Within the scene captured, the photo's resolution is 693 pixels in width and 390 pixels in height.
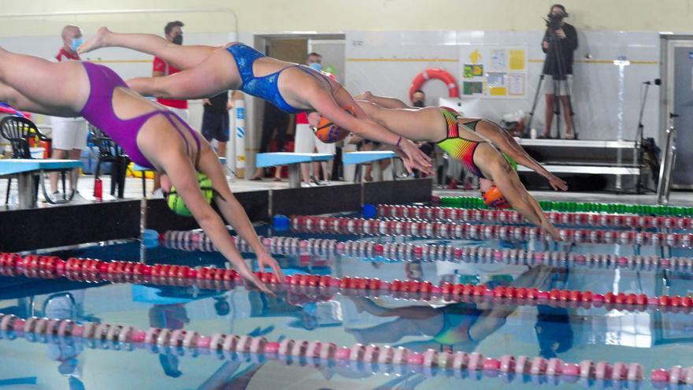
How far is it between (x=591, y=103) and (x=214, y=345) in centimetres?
1172

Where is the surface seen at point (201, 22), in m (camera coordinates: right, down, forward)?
(-2.47, -2.94, 15.98)

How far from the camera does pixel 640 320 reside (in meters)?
4.79

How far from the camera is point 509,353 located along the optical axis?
400 cm

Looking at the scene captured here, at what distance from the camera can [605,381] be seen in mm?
3547

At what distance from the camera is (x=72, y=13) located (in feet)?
53.9

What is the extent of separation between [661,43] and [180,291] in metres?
11.3

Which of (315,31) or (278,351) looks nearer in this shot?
(278,351)

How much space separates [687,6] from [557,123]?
2.68m

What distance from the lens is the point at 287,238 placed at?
7586 mm

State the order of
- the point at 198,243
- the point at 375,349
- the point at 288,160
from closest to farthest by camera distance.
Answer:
1. the point at 375,349
2. the point at 198,243
3. the point at 288,160

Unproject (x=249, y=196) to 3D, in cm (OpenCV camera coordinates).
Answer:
(-92, 1, 887)

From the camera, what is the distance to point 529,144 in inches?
547

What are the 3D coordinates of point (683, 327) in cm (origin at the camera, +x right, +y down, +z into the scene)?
(166, 65, 462)

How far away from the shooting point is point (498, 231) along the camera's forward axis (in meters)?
8.61

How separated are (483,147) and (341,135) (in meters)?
1.82

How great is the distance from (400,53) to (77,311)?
11.2 m

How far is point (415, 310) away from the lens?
495 centimetres

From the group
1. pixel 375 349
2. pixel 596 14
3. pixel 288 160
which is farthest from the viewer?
pixel 596 14

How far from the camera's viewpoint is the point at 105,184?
535 inches

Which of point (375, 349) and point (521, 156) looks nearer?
point (375, 349)

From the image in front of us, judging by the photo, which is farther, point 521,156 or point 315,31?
point 315,31

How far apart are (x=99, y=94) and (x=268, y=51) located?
11.9 meters
